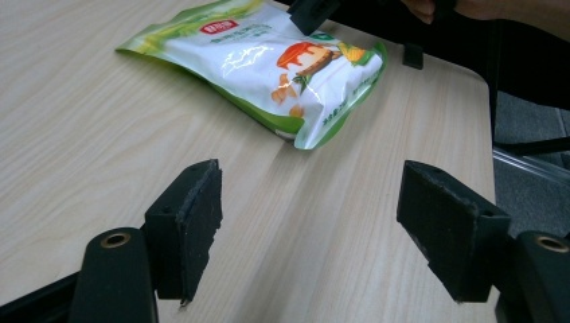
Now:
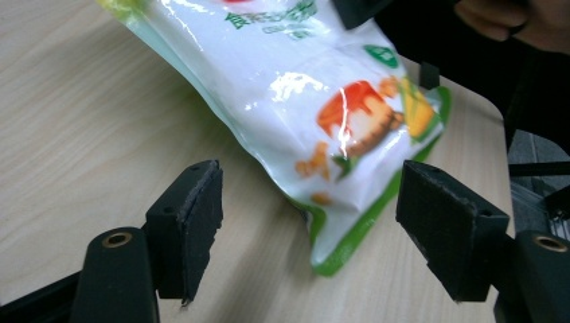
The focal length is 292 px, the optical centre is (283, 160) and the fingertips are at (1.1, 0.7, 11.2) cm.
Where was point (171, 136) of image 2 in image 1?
[177, 126]
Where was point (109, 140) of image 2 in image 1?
[127, 132]
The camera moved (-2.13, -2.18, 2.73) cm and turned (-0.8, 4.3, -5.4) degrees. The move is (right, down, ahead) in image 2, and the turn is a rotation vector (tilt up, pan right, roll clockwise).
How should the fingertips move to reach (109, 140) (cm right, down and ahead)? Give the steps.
Match in image 1: (127, 132)
Lens distortion: small
Corrected for the turn = (127, 132) rotated by (0.8, -4.3, 5.4) degrees = (101, 110)
Shift in y = 110 - 140 = -30 px
Pixels from centre = 110 - 160 = -50 px
Depth = (focal length × move down - pixels from centre × move ahead) / shift = (292 × (-2.18) - (-50) × 2.73) / (-30) = (-636.56 - (-136.5)) / (-30) = -500.06 / (-30) = 16.7 cm
Right of the camera = (x - centre x) × depth / focal length = (109 - 283) × 16.7 / 292 = -10.0 cm
Down from the camera = (y - centre y) × depth / focal length = (140 - 160) × 16.7 / 292 = -1.1 cm
From the fingertips = (right, down, depth) - fingertips = (-10.0, -1.1, 16.7) - (1.1, 0.7, 11.2) = (-11.1, -1.8, 5.5) cm
Between the fingers? no
